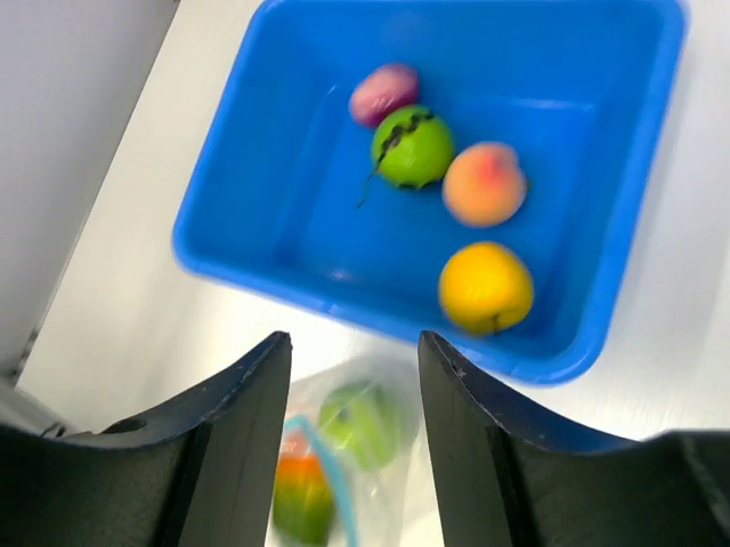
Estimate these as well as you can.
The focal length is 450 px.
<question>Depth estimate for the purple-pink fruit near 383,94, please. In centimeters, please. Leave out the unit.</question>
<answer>46.1</answer>
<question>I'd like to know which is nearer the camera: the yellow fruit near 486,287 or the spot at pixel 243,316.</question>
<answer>yellow fruit near 486,287</answer>
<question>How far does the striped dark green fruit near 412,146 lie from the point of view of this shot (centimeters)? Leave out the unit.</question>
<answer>41.6</answer>
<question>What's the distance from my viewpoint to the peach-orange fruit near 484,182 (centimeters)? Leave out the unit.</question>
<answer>39.7</answer>
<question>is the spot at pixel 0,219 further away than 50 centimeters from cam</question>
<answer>Yes.</answer>
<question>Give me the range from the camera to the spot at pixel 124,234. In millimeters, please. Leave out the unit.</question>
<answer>648</answer>
